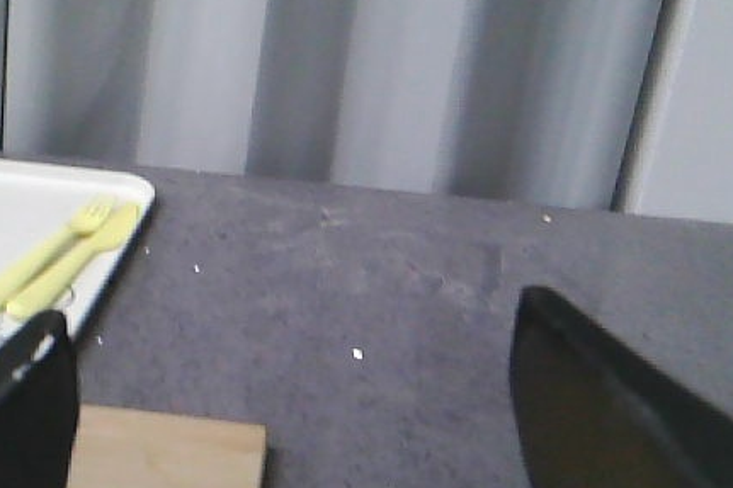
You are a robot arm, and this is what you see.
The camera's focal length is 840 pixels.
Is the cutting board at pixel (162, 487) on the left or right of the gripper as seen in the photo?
Left!
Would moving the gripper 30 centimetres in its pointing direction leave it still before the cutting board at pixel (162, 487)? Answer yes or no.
no
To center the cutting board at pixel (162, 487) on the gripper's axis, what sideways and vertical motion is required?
Left by 5.9 centimetres and down by 21.0 centimetres
